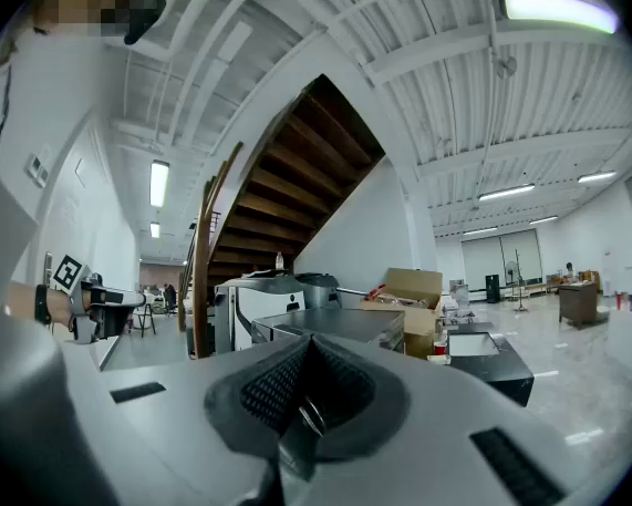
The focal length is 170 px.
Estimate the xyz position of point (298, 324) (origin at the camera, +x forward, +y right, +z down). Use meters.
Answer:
(0.693, -0.077, 0.314)

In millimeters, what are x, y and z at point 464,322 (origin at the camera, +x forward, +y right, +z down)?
(1356, 1575, 744)

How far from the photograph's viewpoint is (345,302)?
6.184 feet

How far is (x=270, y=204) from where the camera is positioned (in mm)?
1669

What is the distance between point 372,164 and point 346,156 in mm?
344

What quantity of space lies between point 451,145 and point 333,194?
1680 mm

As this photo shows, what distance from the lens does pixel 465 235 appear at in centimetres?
384.1

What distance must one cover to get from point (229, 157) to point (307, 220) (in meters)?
1.141

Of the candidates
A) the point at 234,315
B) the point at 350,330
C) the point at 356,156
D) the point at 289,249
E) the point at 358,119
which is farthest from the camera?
the point at 289,249

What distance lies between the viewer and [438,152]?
67.50 inches

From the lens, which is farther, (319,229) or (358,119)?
(319,229)

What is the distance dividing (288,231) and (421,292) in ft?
5.373

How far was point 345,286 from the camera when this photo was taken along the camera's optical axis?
6.625 ft

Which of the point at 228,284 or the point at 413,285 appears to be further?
the point at 413,285

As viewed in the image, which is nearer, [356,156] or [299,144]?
[299,144]

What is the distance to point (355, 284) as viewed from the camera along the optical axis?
1946 mm

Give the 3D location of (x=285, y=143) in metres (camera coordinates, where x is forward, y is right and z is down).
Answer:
(1.295, -0.271, -0.959)

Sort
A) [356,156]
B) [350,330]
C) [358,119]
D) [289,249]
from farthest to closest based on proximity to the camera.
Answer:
[289,249]
[356,156]
[358,119]
[350,330]

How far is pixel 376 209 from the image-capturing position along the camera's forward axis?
1844 millimetres

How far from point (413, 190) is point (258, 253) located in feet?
7.717

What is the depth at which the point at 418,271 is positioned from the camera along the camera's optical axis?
1505 mm

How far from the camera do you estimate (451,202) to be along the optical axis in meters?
3.005

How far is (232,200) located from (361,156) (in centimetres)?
142.4
